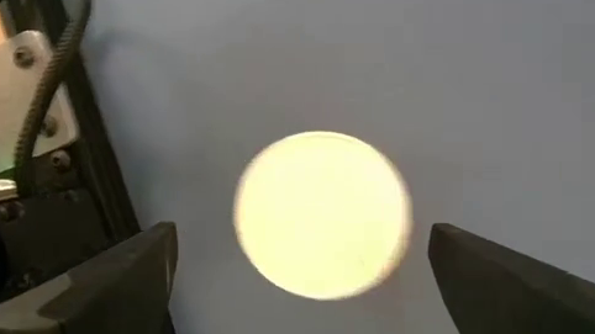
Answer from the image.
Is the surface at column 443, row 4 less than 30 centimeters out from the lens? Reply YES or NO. YES
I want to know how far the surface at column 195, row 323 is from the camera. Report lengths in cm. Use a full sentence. From the lens, the surface at column 195, row 323 is about 18.5 centimeters away.
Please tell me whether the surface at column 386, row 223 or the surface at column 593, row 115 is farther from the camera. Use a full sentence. Of the surface at column 386, row 223 and the surface at column 593, row 115, the one with the larger depth is the surface at column 593, row 115.
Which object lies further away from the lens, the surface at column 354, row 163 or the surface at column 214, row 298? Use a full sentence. As for the surface at column 354, row 163 and the surface at column 214, row 298, the farther away is the surface at column 214, row 298.
